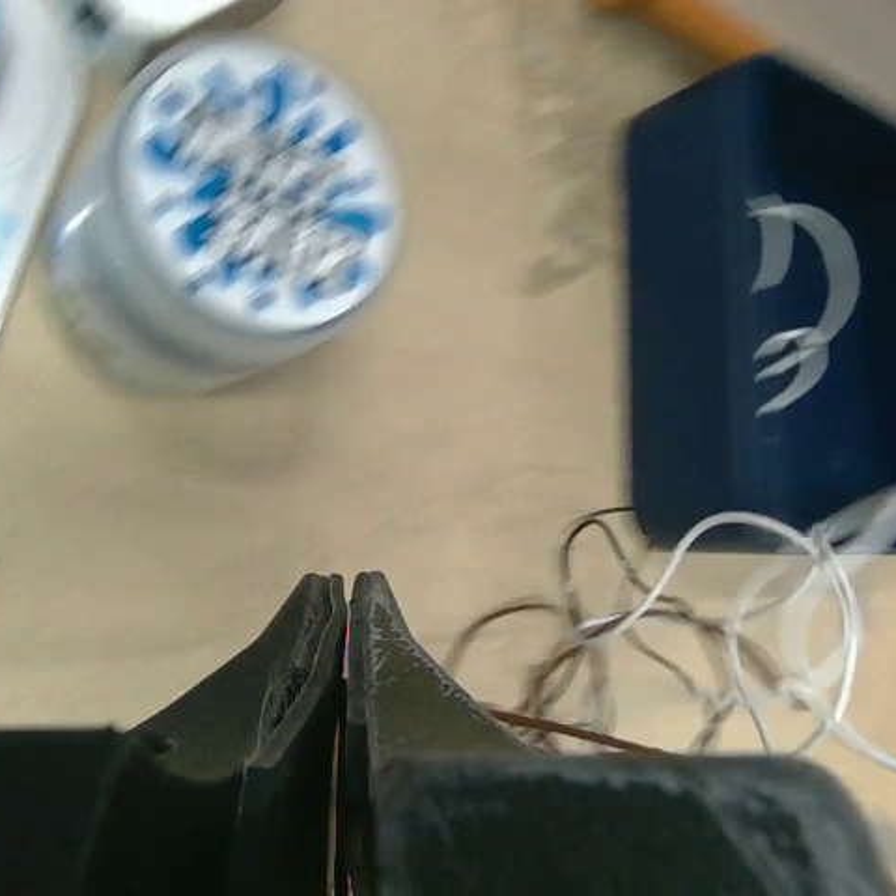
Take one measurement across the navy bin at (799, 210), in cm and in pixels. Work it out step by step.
Actual size ~ 19.8 cm
Opposite edges: (803, 72), (811, 524)
Apparent size = sqrt((811 - 803)**2 + (524 - 72)**2) = 452 px
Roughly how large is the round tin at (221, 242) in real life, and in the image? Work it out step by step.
Actual size ~ 8.5 cm
Opposite edges: (136, 385), (325, 69)
Apparent size = sqrt((325 - 136)**2 + (385 - 69)**2) = 368 px
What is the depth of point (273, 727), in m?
0.08
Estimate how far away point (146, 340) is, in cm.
17.2
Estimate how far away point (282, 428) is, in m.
0.24
